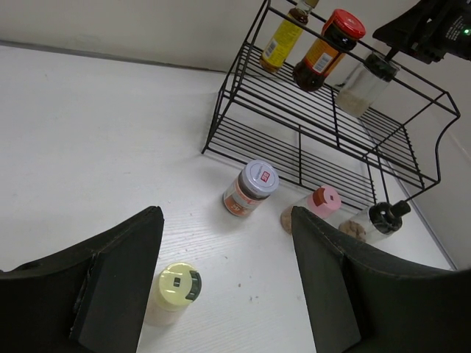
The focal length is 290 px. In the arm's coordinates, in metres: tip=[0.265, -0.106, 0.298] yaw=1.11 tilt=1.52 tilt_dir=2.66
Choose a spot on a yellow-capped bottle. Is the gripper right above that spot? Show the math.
Yellow-capped bottle: pixel (280, 45)
Where the gripper would land: (141, 315)
Offset right in the picture ≈ 0.130 m
Offset up in the picture ≈ 0.407 m
Picture right, in the arm's axes = (cos(yaw), sin(yaw)) = (cos(1.11), sin(1.11)) = (0.445, 0.896)
Picture up, in the arm's axes = (-sin(yaw), cos(yaw)) = (-0.896, 0.445)
Move = offset right · picture right + offset up · picture up = 0.130 · (0.445, 0.896) + 0.407 · (-0.896, 0.445) = (-0.307, 0.298) m
Goal = tip + move = (0.265, -0.106) + (-0.307, 0.298) = (-0.042, 0.192) m
Distance to move = √((-0.307)² + 0.298²) = 0.428 m
Lined up (within 0.02 m)? 0.428 ≥ 0.02, so no
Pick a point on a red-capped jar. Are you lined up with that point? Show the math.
Red-capped jar: pixel (344, 29)
Where the gripper would land: (141, 315)
Offset right in the picture ≈ 0.206 m
Offset up in the picture ≈ 0.396 m
Picture right, in the arm's axes = (cos(yaw), sin(yaw)) = (cos(1.11), sin(1.11)) = (0.445, 0.896)
Picture up, in the arm's axes = (-sin(yaw), cos(yaw)) = (-0.896, 0.445)
Move = offset right · picture right + offset up · picture up = 0.206 · (0.445, 0.896) + 0.396 · (-0.896, 0.445) = (-0.263, 0.361) m
Goal = tip + move = (0.265, -0.106) + (-0.263, 0.361) = (0.002, 0.255) m
Distance to move = √((-0.263)² + 0.361²) = 0.447 m
Lined up (within 0.02 m)? 0.447 ≥ 0.02, so no
